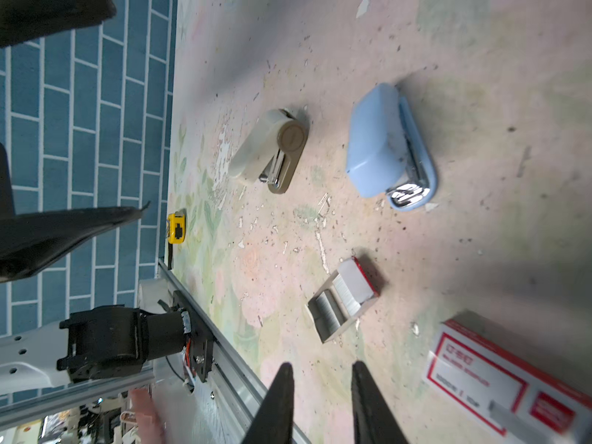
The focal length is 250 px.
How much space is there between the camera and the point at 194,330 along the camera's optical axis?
0.399 metres

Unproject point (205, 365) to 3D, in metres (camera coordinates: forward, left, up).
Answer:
(0.354, 0.124, -0.187)

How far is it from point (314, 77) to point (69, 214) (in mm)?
182

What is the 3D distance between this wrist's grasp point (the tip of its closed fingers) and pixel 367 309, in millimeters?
75

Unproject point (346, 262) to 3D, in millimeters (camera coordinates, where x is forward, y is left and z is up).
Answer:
(154, -32, -24)

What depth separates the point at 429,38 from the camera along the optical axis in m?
0.132

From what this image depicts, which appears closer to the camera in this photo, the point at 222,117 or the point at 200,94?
the point at 222,117

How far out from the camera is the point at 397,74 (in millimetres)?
146

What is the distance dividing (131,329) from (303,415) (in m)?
0.271

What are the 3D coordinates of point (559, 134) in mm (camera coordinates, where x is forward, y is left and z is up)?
(88, -102, 32)

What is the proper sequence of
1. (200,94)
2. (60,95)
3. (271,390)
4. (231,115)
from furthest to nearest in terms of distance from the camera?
(60,95) → (200,94) → (231,115) → (271,390)

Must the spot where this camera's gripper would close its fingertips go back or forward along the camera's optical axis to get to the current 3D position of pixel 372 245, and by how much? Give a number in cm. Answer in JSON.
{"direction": "forward", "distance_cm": 6.4}

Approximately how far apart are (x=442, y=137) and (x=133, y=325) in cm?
41.8

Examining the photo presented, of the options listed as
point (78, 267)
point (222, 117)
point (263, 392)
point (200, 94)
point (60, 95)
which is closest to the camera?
point (263, 392)

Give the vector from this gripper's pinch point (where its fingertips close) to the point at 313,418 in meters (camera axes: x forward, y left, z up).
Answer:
(0.100, -0.007, -0.091)

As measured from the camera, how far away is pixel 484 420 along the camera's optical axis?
0.304ft

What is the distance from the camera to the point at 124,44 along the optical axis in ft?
1.985

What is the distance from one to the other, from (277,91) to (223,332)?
284mm

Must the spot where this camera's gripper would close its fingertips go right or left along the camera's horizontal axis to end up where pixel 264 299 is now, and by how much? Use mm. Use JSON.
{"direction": "left", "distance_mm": 39}

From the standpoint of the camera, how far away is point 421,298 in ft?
0.421

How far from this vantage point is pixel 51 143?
555 mm

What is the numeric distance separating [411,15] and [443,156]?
8.2 centimetres

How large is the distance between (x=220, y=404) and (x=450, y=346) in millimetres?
332

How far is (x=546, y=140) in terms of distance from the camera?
9.1 cm

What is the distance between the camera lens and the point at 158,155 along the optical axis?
0.665m

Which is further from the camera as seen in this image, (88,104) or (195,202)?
(88,104)

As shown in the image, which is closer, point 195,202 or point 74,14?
point 74,14
